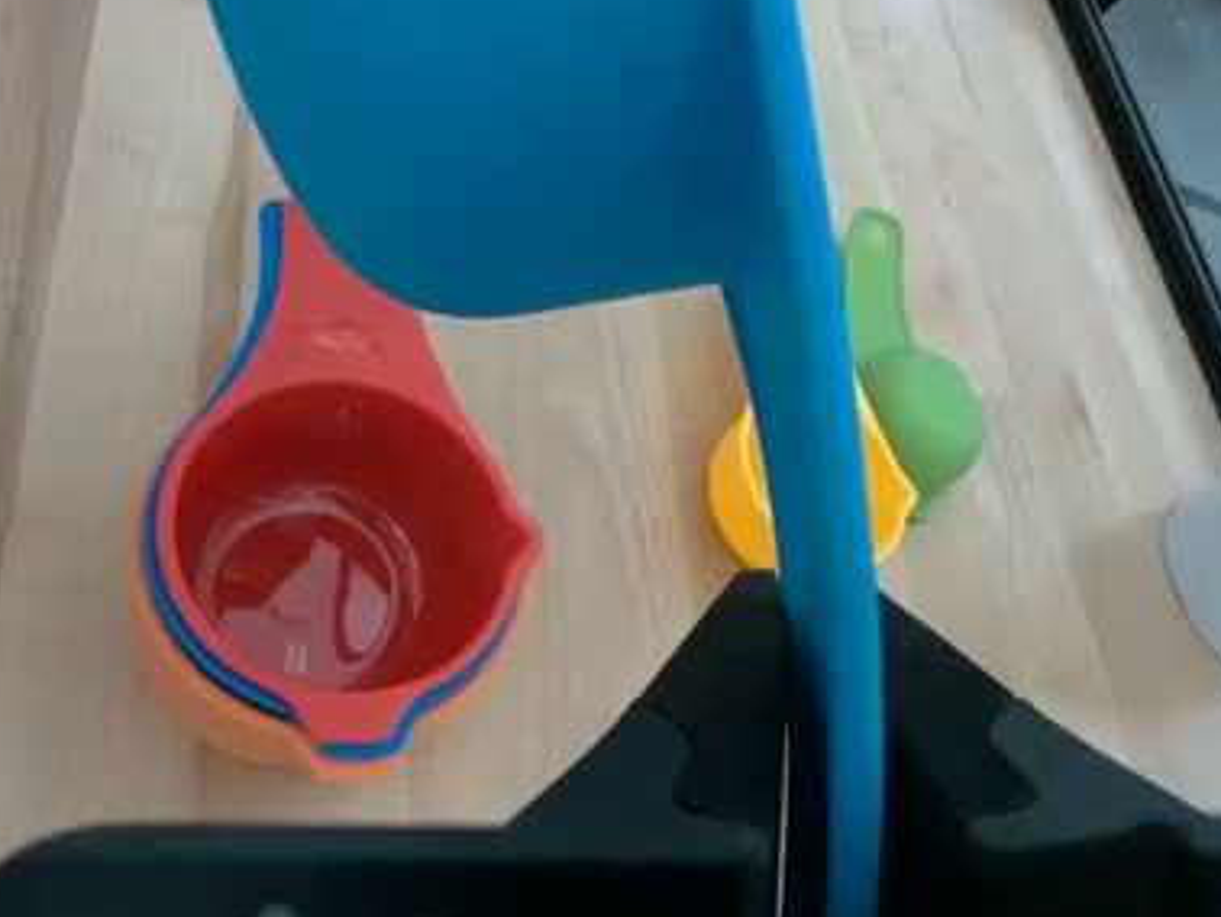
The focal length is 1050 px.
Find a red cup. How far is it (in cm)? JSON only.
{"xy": [337, 527], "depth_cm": 26.8}
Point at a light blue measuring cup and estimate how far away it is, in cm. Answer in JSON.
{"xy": [502, 11], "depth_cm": 7.8}
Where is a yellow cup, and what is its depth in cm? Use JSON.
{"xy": [741, 505], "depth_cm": 32.6}
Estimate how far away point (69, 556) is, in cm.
24.5
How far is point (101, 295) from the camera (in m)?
0.28
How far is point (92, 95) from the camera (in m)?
0.30
